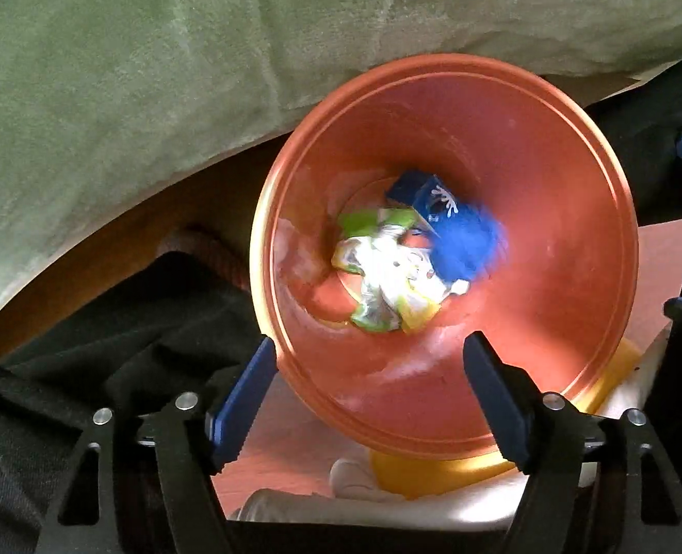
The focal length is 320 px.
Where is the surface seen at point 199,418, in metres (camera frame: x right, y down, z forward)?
(-0.037, 0.036, 0.070)

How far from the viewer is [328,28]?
100 millimetres

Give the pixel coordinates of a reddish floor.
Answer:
(276, 440)

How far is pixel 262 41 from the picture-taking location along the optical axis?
0.096 metres

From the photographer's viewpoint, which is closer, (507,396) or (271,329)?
(507,396)

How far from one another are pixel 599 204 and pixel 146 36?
219 mm

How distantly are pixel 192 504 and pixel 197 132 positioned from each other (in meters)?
0.158

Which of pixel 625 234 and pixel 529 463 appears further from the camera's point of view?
pixel 625 234

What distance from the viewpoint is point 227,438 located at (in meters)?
0.071

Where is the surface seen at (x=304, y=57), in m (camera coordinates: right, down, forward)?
(-0.018, -0.096, 0.115)

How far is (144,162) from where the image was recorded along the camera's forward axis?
14.2 cm

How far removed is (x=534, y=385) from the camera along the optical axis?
0.076 metres

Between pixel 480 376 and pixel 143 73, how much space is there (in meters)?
0.162

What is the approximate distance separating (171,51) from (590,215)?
0.701 ft

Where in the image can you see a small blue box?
[418, 190]

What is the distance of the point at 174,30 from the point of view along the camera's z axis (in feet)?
0.230

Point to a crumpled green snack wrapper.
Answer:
(385,275)

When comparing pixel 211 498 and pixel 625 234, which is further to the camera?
pixel 625 234

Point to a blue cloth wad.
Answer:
[465, 245]

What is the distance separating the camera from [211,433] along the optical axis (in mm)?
67

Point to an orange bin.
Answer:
(550, 172)

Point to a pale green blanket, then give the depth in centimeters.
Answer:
(214, 54), 9.2 centimeters

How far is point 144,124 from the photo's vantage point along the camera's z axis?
11.3 cm
